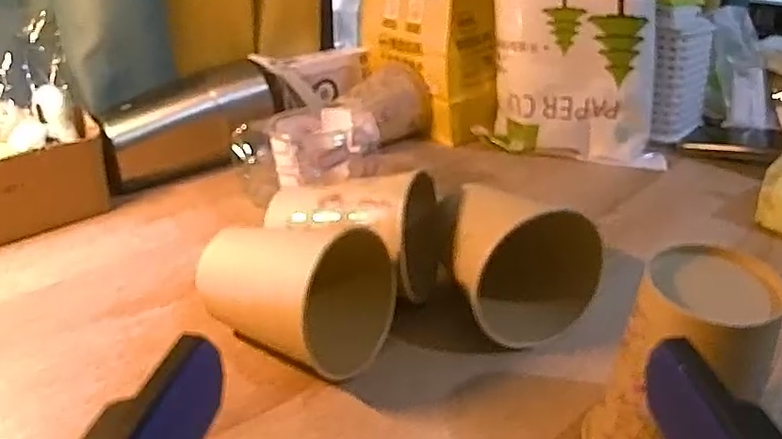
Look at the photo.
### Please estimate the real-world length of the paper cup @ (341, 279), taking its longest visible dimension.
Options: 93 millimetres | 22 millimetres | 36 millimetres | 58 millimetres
93 millimetres

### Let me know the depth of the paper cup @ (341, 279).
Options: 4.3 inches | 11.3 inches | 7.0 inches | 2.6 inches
11.3 inches

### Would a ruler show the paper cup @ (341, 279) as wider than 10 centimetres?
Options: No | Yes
No

